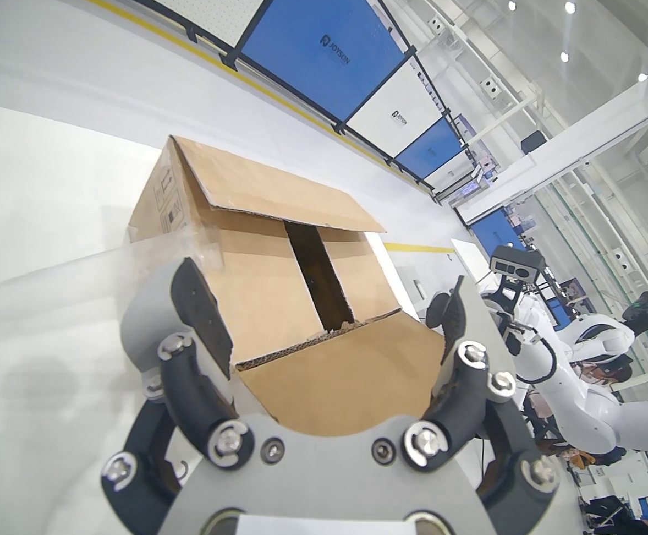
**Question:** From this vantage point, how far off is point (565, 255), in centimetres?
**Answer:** About 535.7 centimetres.

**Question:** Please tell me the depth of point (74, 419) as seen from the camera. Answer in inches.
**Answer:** The camera is 9.1 inches from point (74, 419).

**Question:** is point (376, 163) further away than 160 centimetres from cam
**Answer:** yes

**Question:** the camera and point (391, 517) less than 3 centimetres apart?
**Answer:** no

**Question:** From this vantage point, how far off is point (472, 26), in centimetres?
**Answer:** Looks like 500.0 centimetres.

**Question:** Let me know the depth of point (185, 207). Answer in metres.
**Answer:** 0.238 metres, roughly.

